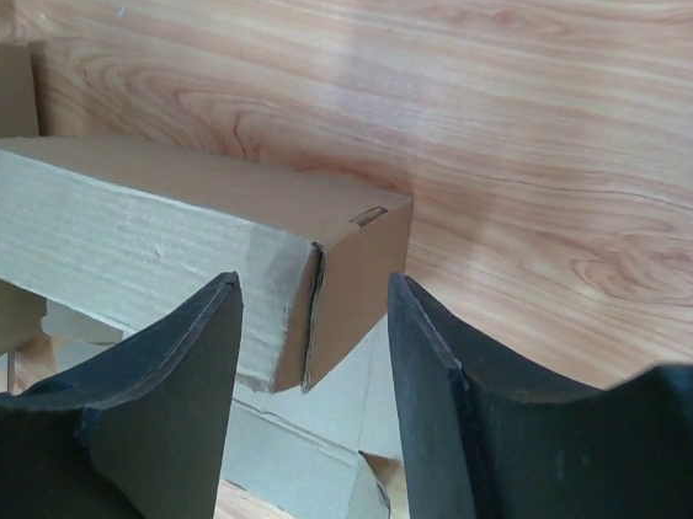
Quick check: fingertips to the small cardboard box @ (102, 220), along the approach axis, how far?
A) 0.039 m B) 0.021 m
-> A) 0.039 m
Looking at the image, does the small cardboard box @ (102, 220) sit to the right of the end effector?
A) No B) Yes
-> A) No
